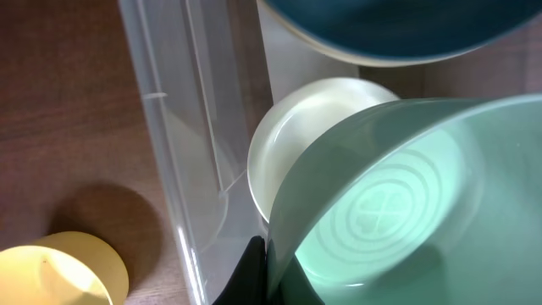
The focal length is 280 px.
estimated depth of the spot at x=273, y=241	85 millimeters.
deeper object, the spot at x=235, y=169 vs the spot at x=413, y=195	The spot at x=235, y=169.
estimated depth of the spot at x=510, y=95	227 millimeters.
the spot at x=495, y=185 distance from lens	123 millimeters.
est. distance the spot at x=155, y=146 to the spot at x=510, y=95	307 millimeters.
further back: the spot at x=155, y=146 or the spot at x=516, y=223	The spot at x=155, y=146.
